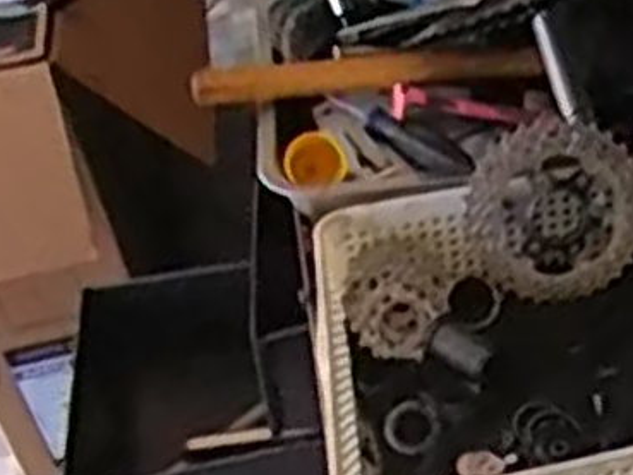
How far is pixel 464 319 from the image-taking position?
0.86 metres

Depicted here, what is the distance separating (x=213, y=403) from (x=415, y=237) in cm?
56.1

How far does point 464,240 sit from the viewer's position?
875 millimetres

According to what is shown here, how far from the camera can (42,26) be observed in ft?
5.55

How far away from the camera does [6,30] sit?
1.71 metres

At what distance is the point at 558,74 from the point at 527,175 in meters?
0.11

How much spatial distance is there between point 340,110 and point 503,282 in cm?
18.0

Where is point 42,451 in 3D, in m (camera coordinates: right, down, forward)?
(-0.411, 0.330, 2.084)

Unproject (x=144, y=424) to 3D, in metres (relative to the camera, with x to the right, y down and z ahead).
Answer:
(-0.174, 0.195, 1.401)

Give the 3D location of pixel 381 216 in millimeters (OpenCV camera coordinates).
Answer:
(43, -13, 865)

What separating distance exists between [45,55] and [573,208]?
0.96 m

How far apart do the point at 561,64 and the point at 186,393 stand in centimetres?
63.9

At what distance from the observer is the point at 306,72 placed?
3.154 ft

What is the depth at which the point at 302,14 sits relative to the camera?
100.8cm

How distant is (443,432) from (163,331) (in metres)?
0.71

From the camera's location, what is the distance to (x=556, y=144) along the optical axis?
33.23 inches

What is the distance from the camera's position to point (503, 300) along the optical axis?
87.3cm

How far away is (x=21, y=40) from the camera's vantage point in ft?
5.50
